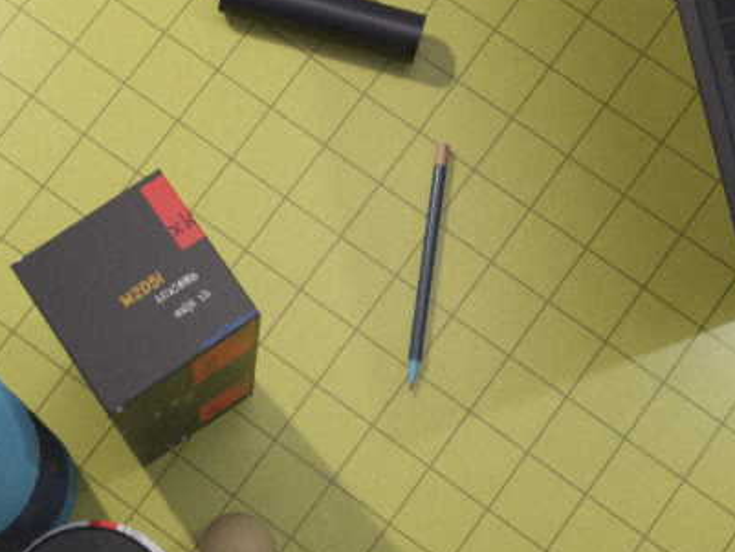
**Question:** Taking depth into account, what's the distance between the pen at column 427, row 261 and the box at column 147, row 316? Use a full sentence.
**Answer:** The actual distance between the pen at column 427, row 261 and the box at column 147, row 316 is close to 10.2 inches.

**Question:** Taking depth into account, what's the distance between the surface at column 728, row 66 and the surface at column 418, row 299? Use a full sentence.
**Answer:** The actual distance between the surface at column 728, row 66 and the surface at column 418, row 299 is close to 8.3 inches.

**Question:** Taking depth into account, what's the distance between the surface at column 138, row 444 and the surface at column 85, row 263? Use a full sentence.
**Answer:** The actual distance between the surface at column 138, row 444 and the surface at column 85, row 263 is close to 5.3 inches.

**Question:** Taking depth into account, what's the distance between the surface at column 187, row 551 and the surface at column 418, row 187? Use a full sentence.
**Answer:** The actual distance between the surface at column 187, row 551 and the surface at column 418, row 187 is close to 9.1 inches.

